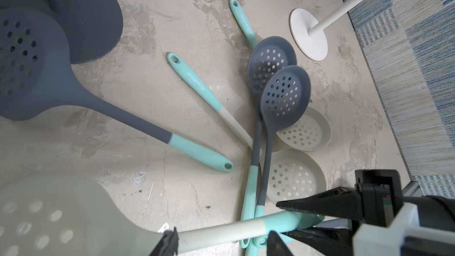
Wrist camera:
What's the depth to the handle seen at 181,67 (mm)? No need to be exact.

Approx. 283 millimetres

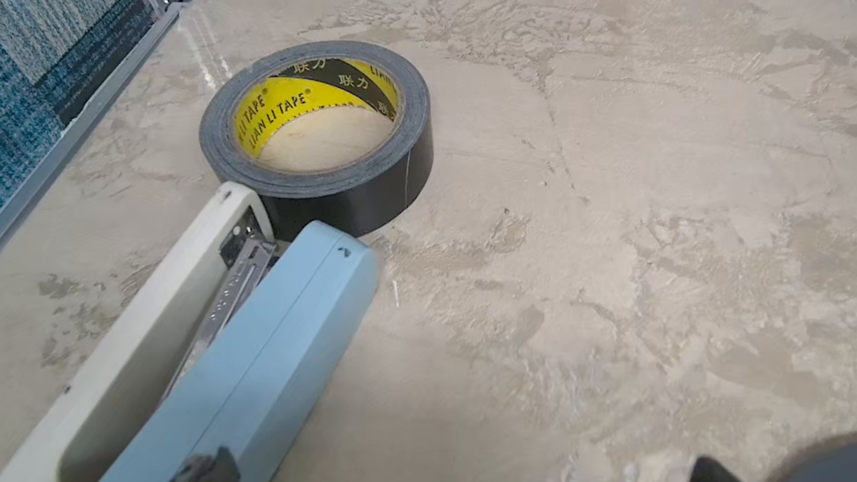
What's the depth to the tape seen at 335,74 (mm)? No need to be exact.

Approx. 254 millimetres

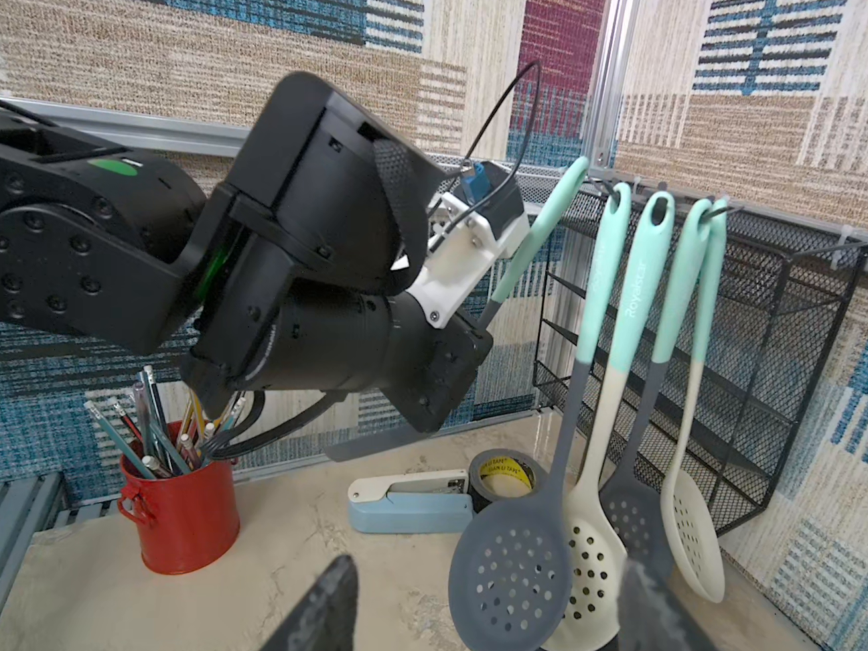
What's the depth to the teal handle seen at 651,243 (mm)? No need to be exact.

Approx. 271 millimetres

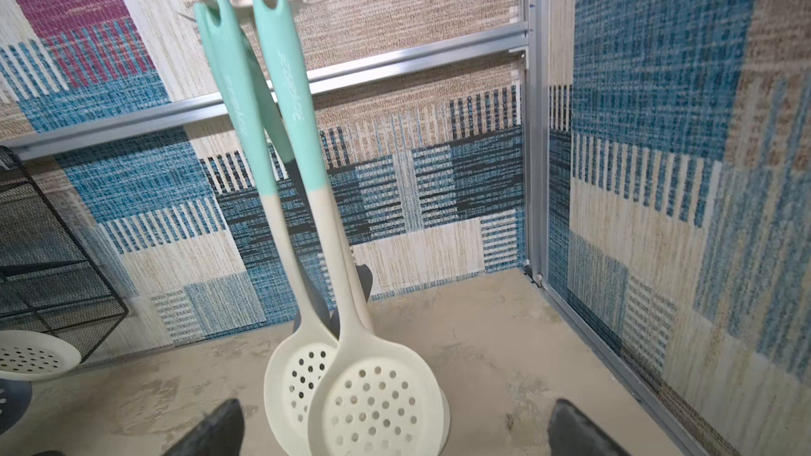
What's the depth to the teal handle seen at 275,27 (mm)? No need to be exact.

Approx. 168 millimetres

